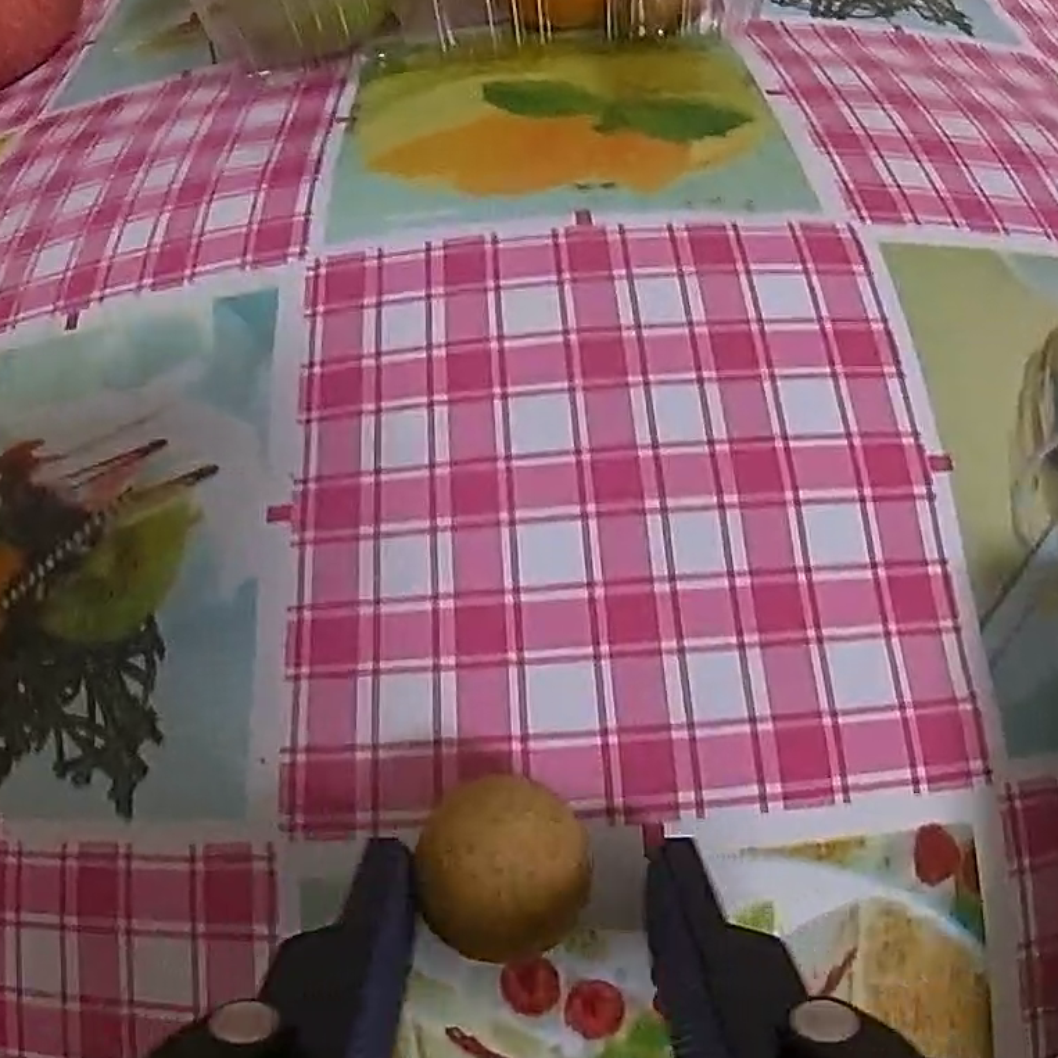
Q1. Width across the small tan round fruit located at (498, 846), please. Measure in m.
A1. 0.023

Q2. Where along the depth axis is the small tan round fruit located at (498, 846), counting from the camera? Measure in m.
A2. 0.109

